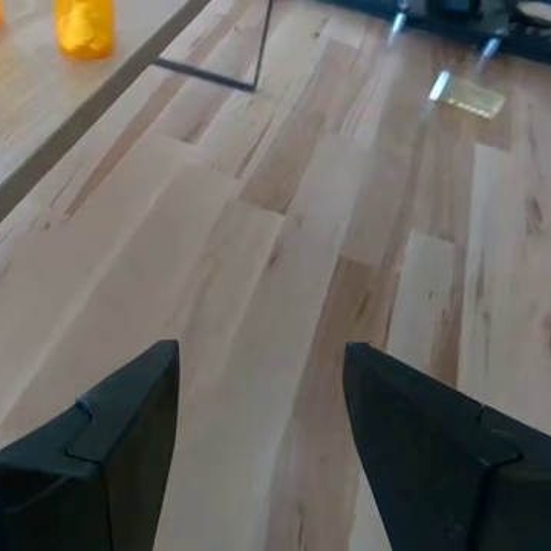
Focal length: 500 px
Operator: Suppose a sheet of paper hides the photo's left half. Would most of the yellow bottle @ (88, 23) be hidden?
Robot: yes
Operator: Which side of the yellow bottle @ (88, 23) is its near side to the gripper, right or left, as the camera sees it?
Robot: right
